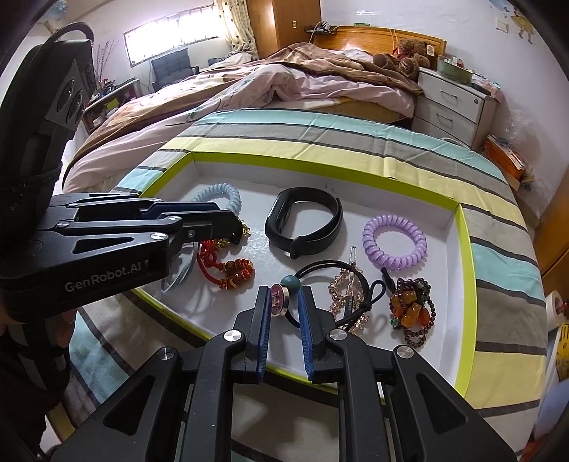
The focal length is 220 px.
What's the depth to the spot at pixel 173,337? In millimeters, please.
128
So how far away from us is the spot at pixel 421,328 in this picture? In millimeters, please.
109
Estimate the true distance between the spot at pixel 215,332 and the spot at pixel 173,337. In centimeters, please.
3.4
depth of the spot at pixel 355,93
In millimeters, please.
756
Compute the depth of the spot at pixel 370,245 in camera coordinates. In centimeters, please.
15.0
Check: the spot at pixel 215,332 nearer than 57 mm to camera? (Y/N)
N
